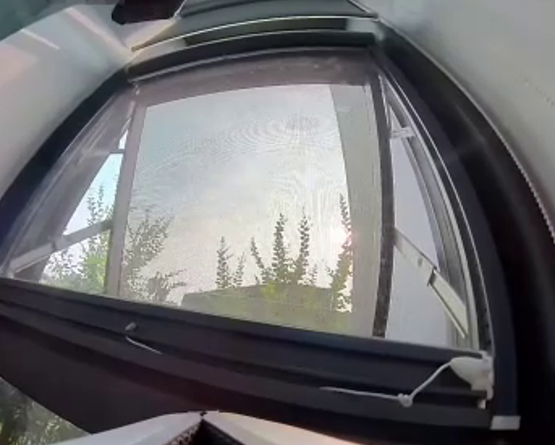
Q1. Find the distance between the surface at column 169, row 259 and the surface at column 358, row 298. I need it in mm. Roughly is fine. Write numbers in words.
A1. Four hundred sixty millimetres.

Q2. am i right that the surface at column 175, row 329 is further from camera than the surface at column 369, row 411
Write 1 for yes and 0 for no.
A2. 1

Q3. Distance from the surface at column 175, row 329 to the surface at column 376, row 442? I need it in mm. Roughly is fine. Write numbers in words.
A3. One hundred seventy-nine millimetres.

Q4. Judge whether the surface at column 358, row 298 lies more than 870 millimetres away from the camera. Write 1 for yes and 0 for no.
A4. 0

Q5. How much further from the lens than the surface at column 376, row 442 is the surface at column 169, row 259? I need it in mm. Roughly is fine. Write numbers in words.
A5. Four hundred fifty-two millimetres.

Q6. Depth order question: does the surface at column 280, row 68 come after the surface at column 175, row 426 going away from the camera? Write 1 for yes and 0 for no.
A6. 1

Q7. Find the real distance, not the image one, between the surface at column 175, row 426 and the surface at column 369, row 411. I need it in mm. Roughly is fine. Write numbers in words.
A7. One hundred thirty-five millimetres.

